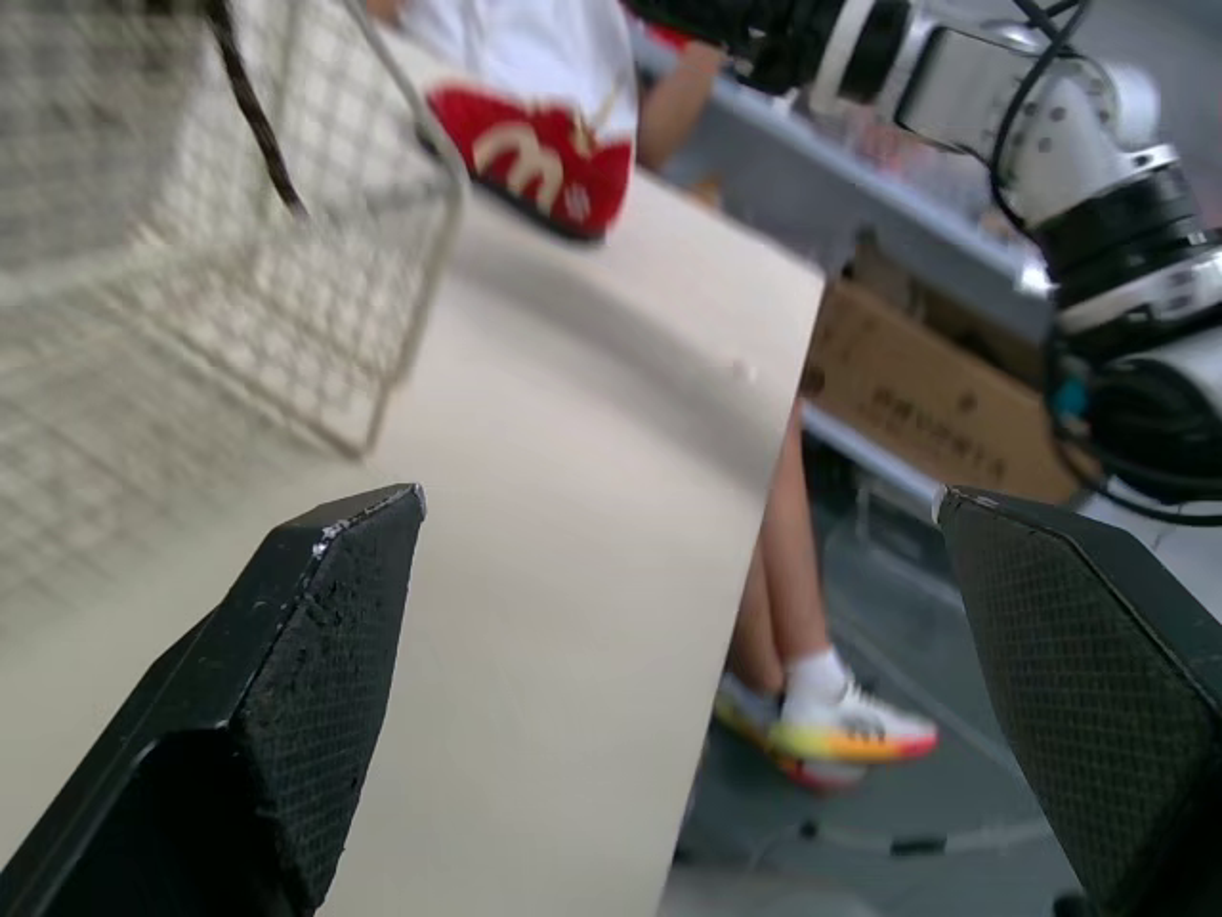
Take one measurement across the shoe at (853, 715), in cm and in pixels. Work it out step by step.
Physical size ≈ 10.8 cm
Opposite edges: (853, 682), (853, 763)
Size in the image = 763 - 682 = 81 px
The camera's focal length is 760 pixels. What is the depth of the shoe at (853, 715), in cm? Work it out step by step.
Distance from the camera = focal length × physical size / size in the image = 760 × 10.8 / 81 = 101.3 cm
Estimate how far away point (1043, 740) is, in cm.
7.7
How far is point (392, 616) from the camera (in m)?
0.088
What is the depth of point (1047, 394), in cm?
36.1
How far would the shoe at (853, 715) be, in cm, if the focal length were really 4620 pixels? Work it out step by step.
Distance from the camera = focal length × physical size / size in the image = 4620 × 10.8 / 81 = 616.0 cm
